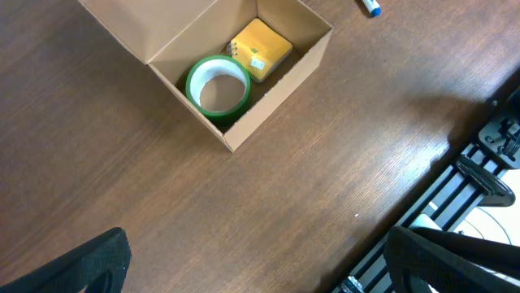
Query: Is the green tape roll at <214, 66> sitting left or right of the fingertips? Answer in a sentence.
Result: From the hand's current position, the green tape roll at <214, 66> is to the left.
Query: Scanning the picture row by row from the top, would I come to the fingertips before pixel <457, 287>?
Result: Yes.
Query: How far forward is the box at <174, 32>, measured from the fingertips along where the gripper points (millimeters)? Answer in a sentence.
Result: Measured along the approach axis, the fingertips are short of the box at <174, 32> by 286mm.
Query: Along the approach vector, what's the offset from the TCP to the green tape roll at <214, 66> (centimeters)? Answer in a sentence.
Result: Counting only the direction the gripper points, the green tape roll at <214, 66> is ahead of the jaw tips by 32.4cm.
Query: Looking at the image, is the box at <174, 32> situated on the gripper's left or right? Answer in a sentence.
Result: The box at <174, 32> lies to the gripper's left.
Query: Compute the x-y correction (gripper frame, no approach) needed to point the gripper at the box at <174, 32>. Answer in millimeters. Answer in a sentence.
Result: To center the box at <174, 32> on the tool axis, the gripper moves 108mm to the left and 57mm up.
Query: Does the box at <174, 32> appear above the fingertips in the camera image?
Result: Yes.
